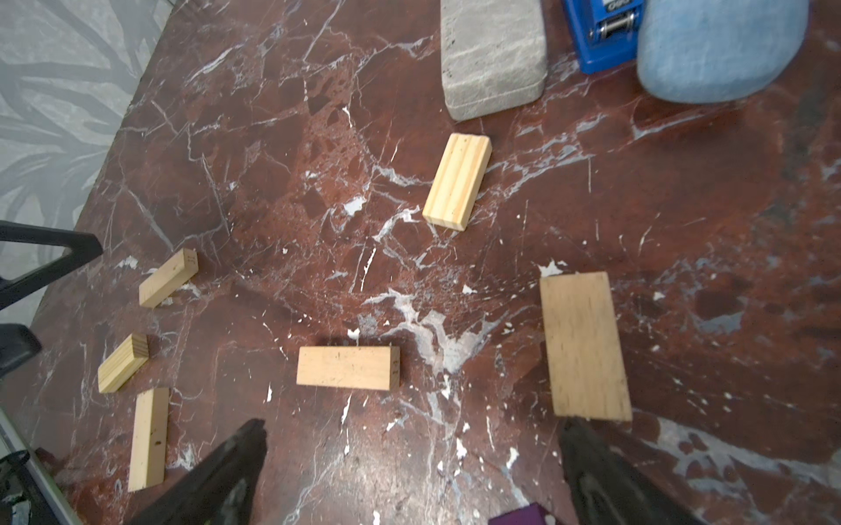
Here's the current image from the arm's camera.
[request] Relative to the pale wood block at column 346, row 367, is a rightward gripper move in the camera view a move away from or toward it?
a: away from
b: toward
[reply] a
[request] Would a small rightward shift of the gripper, as seen by the wrist camera, take it toward or away from the pale wood block at column 346, row 367?
a: away from
b: toward
[reply] a
